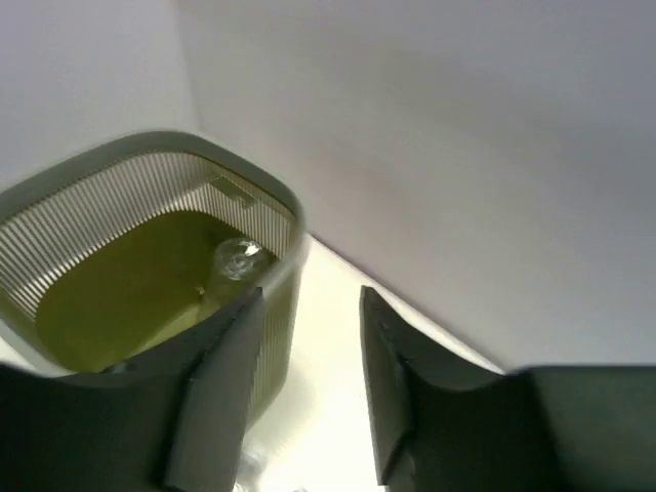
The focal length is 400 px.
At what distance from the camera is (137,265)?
1.637 ft

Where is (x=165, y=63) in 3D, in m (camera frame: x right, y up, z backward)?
(-0.272, 0.316, -0.664)

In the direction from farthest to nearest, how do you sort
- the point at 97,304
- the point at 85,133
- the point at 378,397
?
1. the point at 85,133
2. the point at 97,304
3. the point at 378,397

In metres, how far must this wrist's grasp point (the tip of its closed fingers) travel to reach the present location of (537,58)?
0.32

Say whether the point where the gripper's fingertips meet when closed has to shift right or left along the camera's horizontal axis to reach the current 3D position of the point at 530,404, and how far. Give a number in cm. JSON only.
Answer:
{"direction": "right", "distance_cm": 2.6}

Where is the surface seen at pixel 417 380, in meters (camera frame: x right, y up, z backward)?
(0.016, -0.023, -0.070)

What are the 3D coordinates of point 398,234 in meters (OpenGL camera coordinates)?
(0.102, 0.026, -0.588)

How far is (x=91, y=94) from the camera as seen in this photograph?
60.0 centimetres

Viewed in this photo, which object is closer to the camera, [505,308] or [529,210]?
[529,210]

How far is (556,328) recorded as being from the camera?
487mm

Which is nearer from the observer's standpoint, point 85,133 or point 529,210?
point 529,210

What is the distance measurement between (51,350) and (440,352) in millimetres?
430

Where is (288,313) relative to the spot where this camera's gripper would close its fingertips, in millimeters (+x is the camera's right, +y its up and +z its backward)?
(-32, -42, -237)

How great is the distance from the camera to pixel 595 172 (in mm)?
359

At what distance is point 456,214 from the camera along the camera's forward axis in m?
0.49

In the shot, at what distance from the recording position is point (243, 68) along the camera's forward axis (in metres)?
0.61

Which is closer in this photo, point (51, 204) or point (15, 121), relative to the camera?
point (51, 204)

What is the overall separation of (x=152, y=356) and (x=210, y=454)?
0.03m

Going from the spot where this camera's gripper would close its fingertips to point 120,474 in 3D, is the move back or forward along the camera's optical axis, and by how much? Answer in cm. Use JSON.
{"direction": "back", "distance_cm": 8.9}

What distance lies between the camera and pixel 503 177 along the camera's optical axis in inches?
16.63

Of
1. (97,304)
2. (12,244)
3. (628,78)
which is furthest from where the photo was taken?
(97,304)

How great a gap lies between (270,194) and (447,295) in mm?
324

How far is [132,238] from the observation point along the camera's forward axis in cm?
47.5

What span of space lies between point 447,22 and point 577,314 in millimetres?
344

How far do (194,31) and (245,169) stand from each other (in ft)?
1.27

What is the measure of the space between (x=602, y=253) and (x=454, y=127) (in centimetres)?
19.6

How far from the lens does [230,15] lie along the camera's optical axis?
1.862 feet
